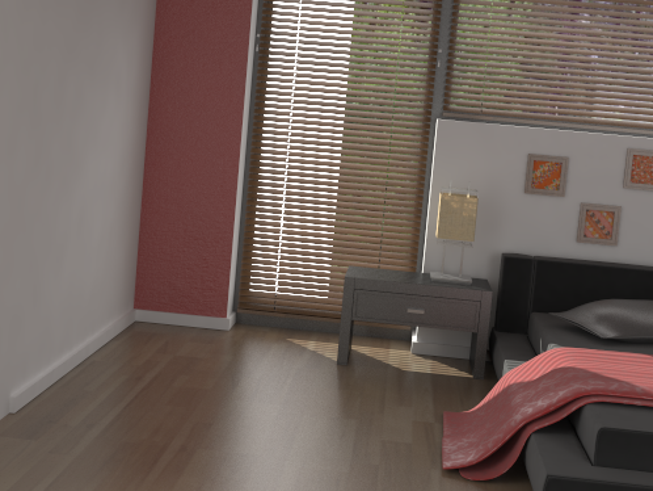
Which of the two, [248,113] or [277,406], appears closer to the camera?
[277,406]

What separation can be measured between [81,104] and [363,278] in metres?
1.57

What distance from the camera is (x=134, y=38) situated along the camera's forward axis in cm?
559

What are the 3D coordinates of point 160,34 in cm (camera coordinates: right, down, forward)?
(-86, -109, 599)

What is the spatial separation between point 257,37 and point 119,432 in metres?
2.68

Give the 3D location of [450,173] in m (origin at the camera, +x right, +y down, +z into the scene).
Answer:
(0.63, -0.36, 5.87)

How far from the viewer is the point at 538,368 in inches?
181

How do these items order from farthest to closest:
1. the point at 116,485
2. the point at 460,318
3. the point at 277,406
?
the point at 460,318
the point at 277,406
the point at 116,485

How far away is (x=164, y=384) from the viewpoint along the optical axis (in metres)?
4.92

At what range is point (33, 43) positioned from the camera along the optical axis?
13.6ft

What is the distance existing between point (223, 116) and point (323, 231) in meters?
0.81

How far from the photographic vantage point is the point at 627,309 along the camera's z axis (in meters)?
5.18

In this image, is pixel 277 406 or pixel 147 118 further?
pixel 147 118

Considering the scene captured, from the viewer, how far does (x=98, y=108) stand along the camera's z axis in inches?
200

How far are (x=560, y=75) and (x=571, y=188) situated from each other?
0.64m

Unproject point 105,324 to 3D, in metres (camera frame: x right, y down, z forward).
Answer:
(-1.06, 0.38, 5.61)

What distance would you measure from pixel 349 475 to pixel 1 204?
1.50 m

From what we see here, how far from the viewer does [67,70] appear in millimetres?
4570

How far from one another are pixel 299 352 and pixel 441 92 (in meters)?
1.57

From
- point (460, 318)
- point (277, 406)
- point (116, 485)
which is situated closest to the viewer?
point (116, 485)

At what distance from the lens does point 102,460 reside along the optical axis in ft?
12.7

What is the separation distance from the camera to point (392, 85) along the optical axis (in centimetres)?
617

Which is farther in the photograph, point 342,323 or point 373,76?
point 373,76
